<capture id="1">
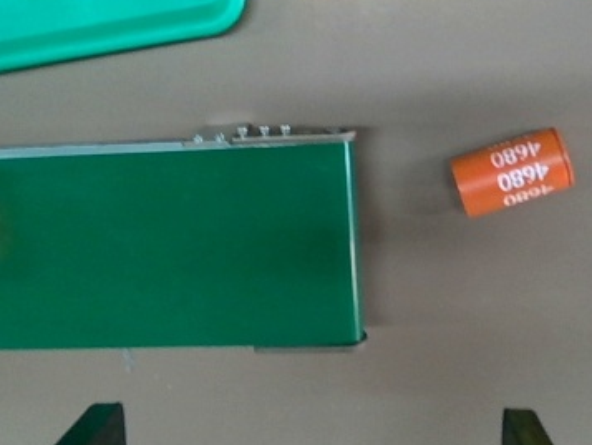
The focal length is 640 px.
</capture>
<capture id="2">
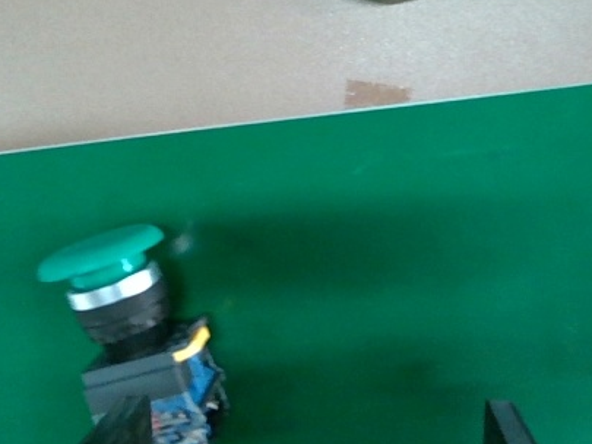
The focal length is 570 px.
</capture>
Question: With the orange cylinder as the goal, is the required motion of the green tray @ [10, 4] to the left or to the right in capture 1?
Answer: right

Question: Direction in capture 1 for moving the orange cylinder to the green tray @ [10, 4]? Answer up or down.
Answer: up

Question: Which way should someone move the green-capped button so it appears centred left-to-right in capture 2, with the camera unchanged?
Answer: right

